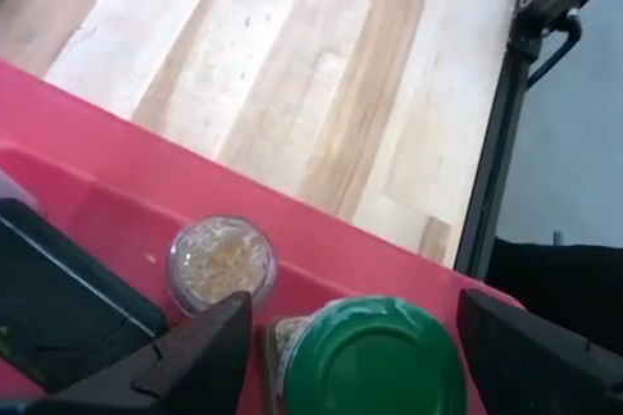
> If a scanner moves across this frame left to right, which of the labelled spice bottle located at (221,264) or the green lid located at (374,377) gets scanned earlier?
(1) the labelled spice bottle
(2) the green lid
1
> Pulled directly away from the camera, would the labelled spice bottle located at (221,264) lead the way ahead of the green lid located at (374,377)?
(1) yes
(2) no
1
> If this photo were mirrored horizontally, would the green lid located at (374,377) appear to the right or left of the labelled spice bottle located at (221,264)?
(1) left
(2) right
1
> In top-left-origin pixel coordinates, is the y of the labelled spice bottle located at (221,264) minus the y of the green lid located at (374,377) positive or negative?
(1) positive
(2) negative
2
